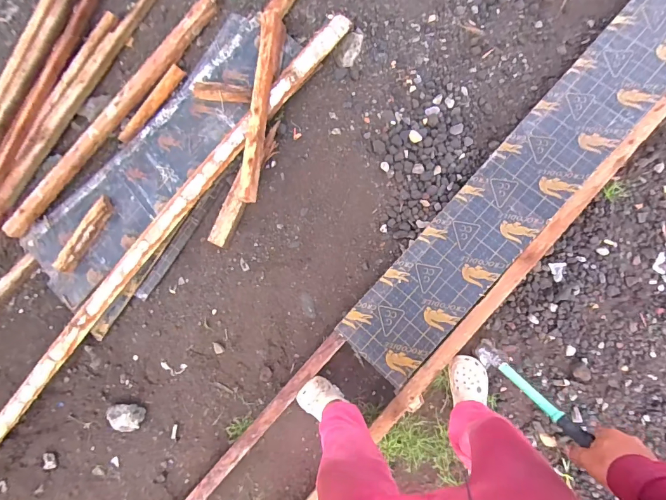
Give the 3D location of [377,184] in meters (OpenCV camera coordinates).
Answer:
(0.142, -0.212, 1.214)

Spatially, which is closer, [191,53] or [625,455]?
[625,455]

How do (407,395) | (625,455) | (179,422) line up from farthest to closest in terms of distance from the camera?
(179,422) > (407,395) > (625,455)

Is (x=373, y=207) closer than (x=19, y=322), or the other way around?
(x=373, y=207)

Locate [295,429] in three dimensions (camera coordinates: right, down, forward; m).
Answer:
(-0.118, 0.562, 1.182)

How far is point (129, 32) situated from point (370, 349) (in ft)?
4.553

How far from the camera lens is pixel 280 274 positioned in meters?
1.222

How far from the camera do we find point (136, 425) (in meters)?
1.254

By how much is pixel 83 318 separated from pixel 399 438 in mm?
1086

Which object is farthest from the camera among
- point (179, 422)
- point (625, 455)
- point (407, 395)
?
point (179, 422)

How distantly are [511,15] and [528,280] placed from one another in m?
0.837

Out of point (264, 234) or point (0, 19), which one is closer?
point (264, 234)

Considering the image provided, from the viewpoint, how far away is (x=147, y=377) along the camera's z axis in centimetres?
128.3

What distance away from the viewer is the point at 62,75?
1333mm

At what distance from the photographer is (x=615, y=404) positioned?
3.456 ft

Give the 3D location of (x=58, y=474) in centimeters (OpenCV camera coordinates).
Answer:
(-91.7, 75.0, 126.0)

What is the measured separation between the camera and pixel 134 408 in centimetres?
126.7

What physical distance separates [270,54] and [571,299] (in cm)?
117.4

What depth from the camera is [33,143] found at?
1.351 metres

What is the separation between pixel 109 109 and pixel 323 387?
1.198 metres

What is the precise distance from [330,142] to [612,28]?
0.882 m

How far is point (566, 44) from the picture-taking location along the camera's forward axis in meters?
1.166

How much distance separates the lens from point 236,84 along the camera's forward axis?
4.195ft
